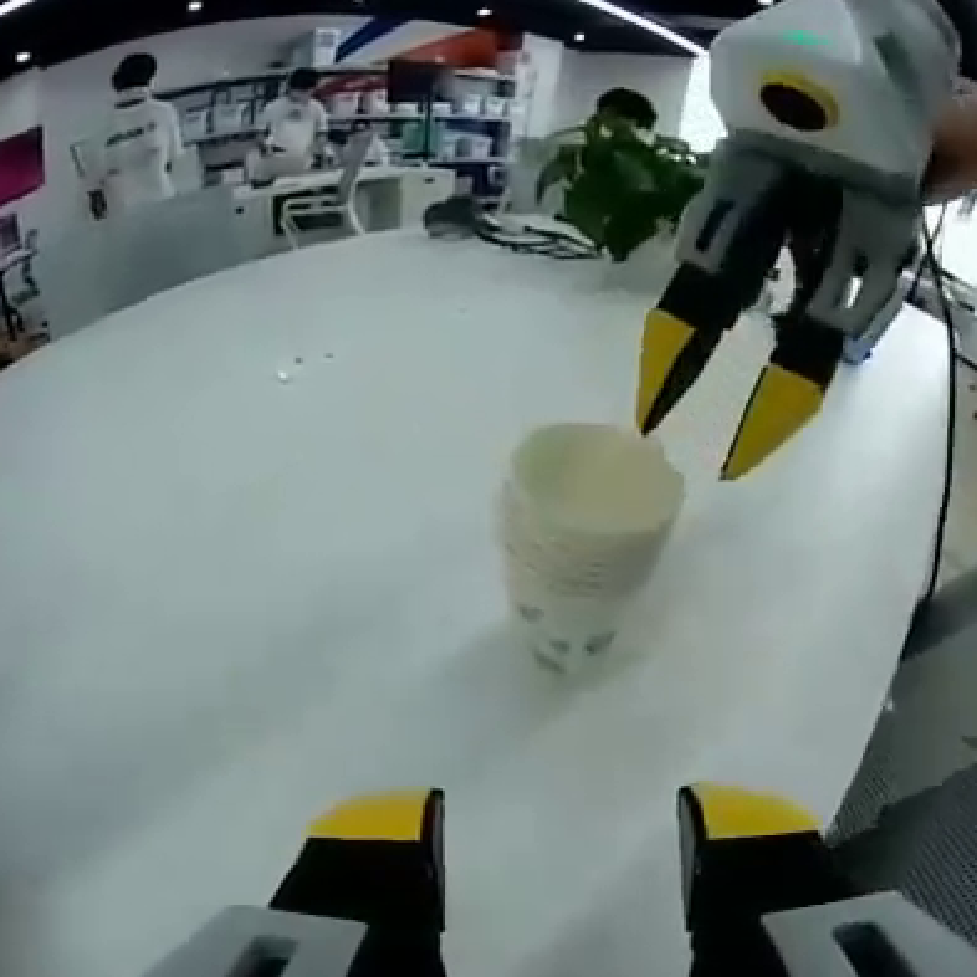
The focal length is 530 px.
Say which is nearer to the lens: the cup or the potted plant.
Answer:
The cup.
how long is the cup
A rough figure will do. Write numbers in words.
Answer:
Four inches.
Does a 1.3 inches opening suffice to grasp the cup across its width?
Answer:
No.
